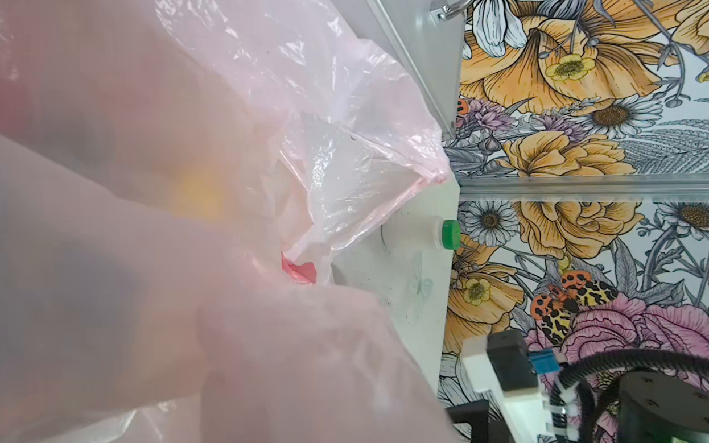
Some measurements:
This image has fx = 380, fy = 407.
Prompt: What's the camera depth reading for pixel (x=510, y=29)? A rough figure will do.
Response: approx. 0.61 meters

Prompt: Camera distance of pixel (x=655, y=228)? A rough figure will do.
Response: approx. 0.88 meters

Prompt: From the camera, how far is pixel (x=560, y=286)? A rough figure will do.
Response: approx. 0.90 meters

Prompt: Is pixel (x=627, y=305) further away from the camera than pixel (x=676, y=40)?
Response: yes

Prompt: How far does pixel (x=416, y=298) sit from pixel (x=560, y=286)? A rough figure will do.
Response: approx. 0.37 meters

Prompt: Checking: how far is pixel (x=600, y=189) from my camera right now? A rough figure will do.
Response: approx. 0.94 meters

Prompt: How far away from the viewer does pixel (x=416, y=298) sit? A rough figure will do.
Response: approx. 0.73 meters

